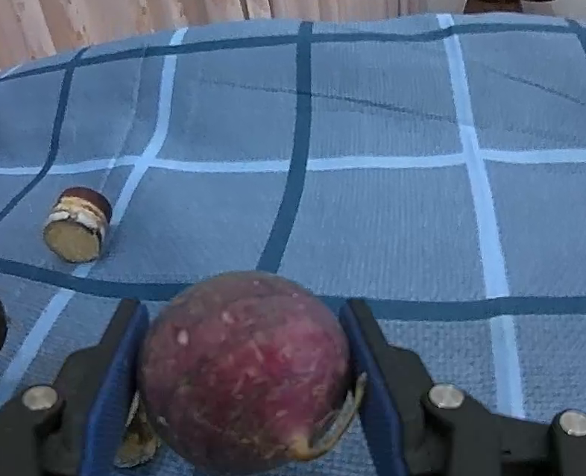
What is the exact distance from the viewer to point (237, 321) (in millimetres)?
91

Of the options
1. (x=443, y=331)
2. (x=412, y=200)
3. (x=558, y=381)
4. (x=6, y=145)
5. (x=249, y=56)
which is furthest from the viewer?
(x=6, y=145)

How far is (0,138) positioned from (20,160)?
0.05m

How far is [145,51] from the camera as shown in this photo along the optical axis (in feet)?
1.09

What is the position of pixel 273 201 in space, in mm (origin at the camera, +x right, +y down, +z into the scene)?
(-11, -20, 252)

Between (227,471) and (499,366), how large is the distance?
0.11 meters

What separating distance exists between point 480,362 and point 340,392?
8.8cm

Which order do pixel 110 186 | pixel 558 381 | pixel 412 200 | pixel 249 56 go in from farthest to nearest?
pixel 249 56, pixel 110 186, pixel 412 200, pixel 558 381

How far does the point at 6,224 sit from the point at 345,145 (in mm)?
235

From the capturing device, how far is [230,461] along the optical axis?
88 millimetres

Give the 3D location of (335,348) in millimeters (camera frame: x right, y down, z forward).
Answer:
(10, 24, 99)

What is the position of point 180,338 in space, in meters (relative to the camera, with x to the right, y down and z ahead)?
(-0.023, 0.021, 0.090)

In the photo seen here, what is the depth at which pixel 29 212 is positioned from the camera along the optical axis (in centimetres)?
27.9

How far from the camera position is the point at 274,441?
8.6 cm

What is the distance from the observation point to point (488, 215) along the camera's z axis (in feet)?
0.71

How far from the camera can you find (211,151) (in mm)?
294

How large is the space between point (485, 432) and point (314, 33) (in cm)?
29.4

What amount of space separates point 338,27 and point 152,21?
1.07 meters

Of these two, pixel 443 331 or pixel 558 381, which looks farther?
pixel 443 331

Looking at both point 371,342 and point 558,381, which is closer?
point 371,342

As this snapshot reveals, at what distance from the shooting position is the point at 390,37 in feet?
0.95

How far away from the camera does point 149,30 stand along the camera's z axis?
1.15 metres

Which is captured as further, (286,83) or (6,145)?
(6,145)
